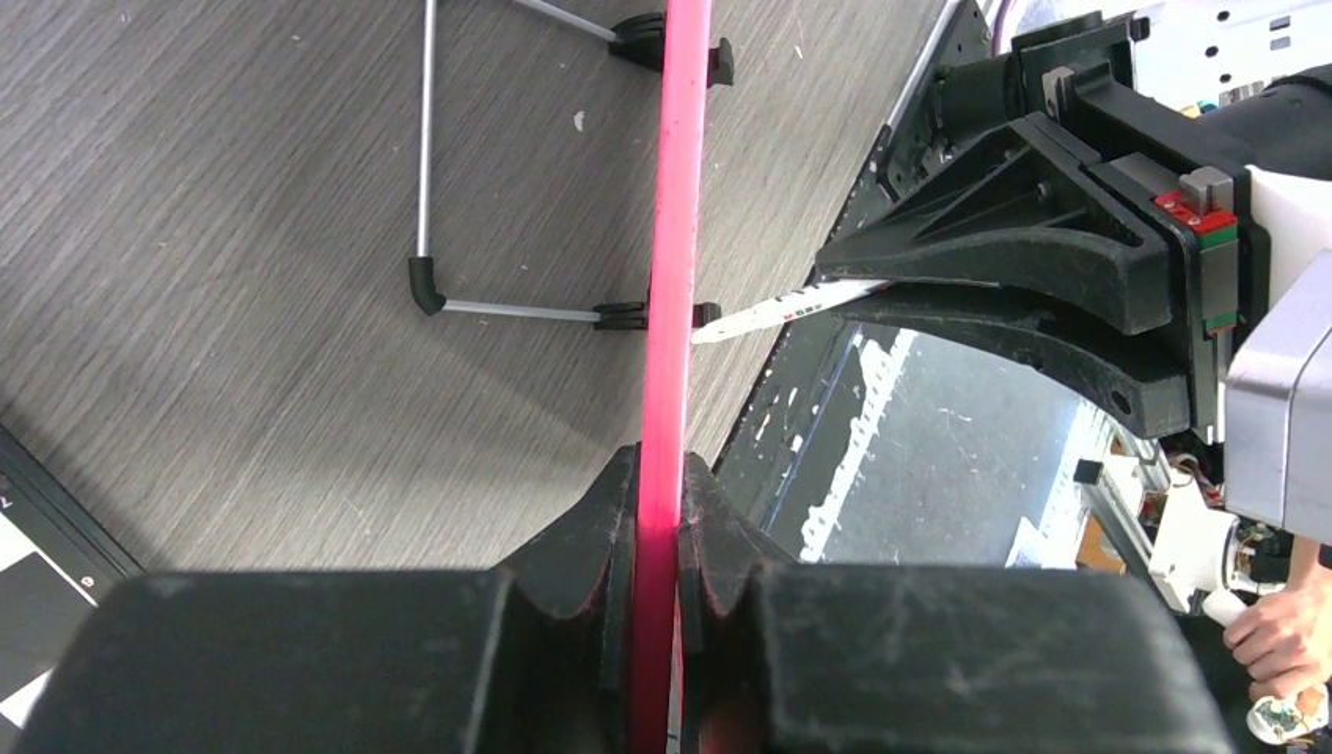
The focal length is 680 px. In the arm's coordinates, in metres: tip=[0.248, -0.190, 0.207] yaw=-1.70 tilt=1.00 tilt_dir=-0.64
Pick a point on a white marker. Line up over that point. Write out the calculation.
White marker: pixel (830, 294)
Spot straight below the gripper: (395, 405)
Error right in the image ≈ 0.110 m
Error up in the image ≈ 0.046 m
Image right, in the arm's axes = (cos(yaw), sin(yaw)) = (cos(-1.70), sin(-1.70)) = (-0.129, -0.992)
Image up, in the arm's axes = (-sin(yaw), cos(yaw)) = (0.992, -0.129)
Move = error right × image right + error up × image up = 0.110 × (-0.129, -0.992) + 0.046 × (0.992, -0.129) = (0.031, -0.115) m
Goal = tip + move = (0.248, -0.190) + (0.031, -0.115) = (0.279, -0.305) m
Distance to move = √(0.031² + (-0.115)²) = 0.119 m
Lined up already (within 0.02 m)? 0.119 ≥ 0.02, so no
